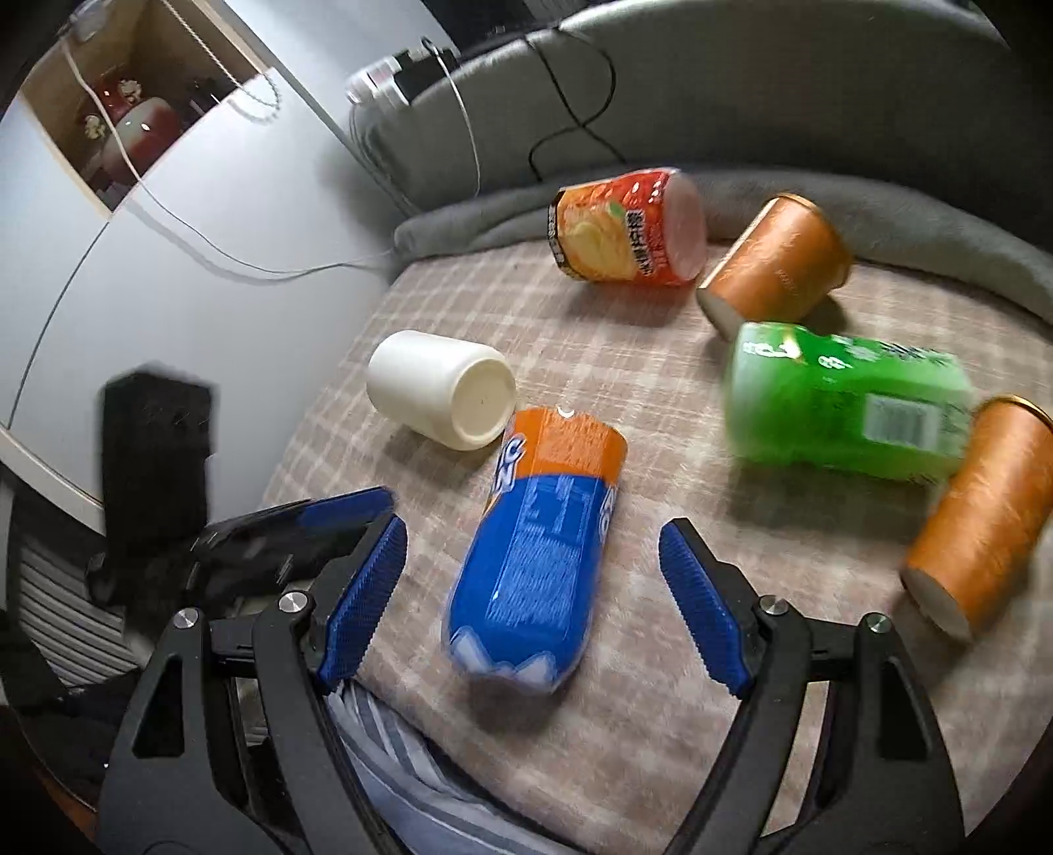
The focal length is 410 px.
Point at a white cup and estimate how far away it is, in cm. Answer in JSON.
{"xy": [451, 390], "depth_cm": 23.6}
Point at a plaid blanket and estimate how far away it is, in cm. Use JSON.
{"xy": [609, 761], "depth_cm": 13.7}
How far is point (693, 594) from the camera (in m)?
0.089
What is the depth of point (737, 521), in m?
0.176
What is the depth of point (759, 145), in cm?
22.1
